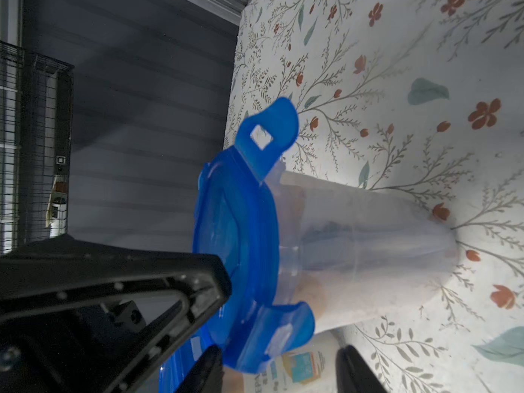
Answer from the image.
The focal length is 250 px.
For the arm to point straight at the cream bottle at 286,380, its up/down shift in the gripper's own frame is 10 centimeters down.
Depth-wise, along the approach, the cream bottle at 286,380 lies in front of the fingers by 6 centimeters.
